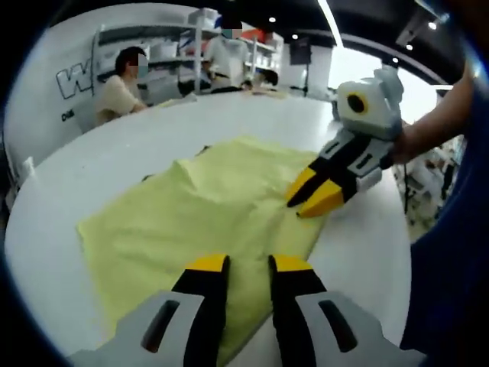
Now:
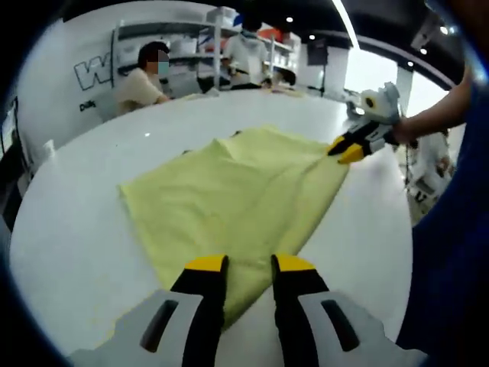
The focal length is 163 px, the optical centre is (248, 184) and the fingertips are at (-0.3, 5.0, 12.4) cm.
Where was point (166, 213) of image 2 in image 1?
[122, 255]
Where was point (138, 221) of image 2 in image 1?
[94, 265]
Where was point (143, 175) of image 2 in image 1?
[100, 209]
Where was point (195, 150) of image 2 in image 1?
[157, 174]
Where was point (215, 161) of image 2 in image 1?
[174, 189]
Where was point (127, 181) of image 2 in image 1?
[86, 217]
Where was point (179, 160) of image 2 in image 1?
[138, 190]
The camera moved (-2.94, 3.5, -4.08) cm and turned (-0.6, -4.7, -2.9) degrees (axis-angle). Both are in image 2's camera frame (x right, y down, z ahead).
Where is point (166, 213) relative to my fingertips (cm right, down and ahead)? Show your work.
In image 1: (122, 255)
Lens distortion: too large to triangulate
Depth ≈ 15.3 cm
Right of the camera ≈ -8.6 cm
Down from the camera ≈ 3.0 cm
Offset = (right, down, depth) - fingertips = (-8.6, 3.0, 15.3) - (-0.3, 5.0, 12.4) = (-8.3, -2.0, 2.9) cm
Would the fingertips close on that exact spot? no
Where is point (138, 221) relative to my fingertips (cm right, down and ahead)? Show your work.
In image 1: (94, 265)
Lens distortion: too large to triangulate
Depth ≈ 14.6 cm
Right of the camera ≈ -12.0 cm
Down from the camera ≈ 4.0 cm
Offset = (right, down, depth) - fingertips = (-12.0, 4.0, 14.6) - (-0.3, 5.0, 12.4) = (-11.7, -1.0, 2.2) cm
Would the fingertips close on that exact spot? no
